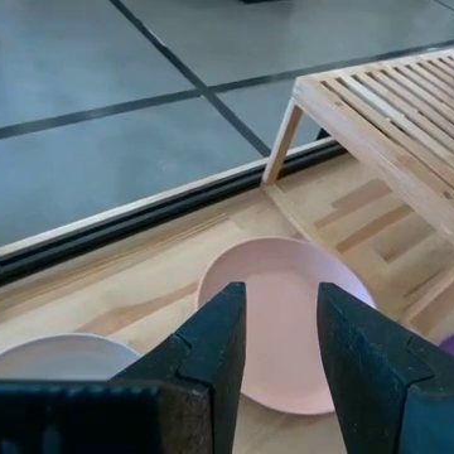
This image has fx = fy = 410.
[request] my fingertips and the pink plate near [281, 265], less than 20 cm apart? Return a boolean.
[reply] false
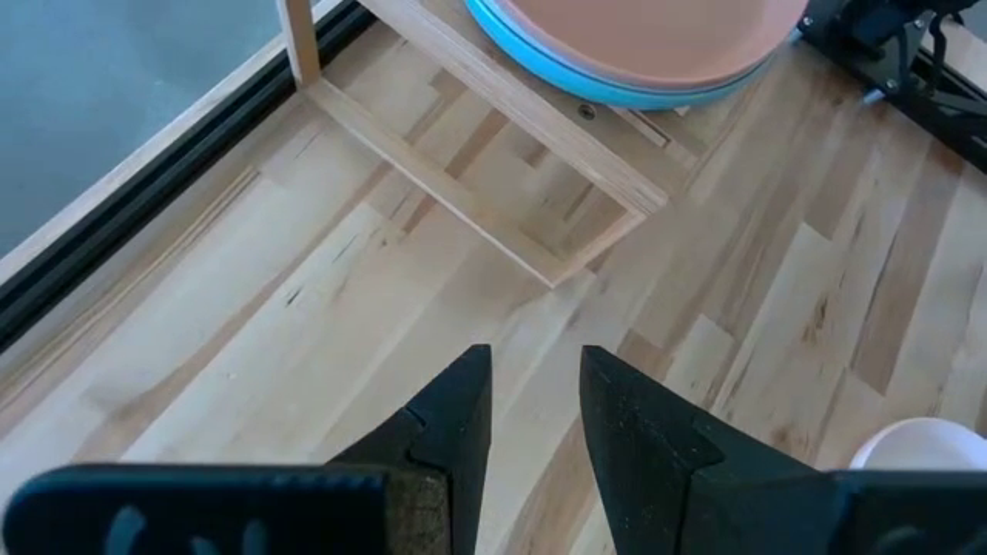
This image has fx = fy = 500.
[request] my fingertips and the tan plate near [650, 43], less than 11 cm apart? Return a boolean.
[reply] false
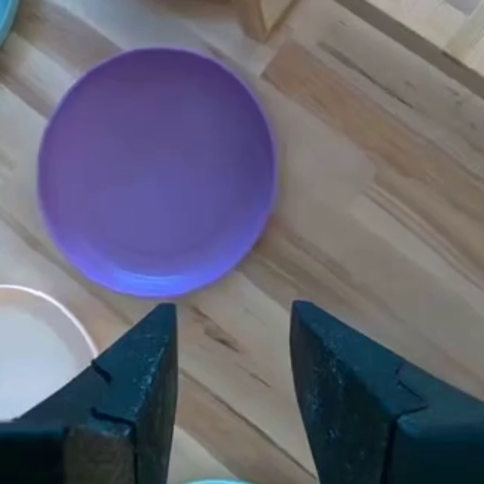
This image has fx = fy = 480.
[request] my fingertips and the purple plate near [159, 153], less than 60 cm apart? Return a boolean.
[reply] true
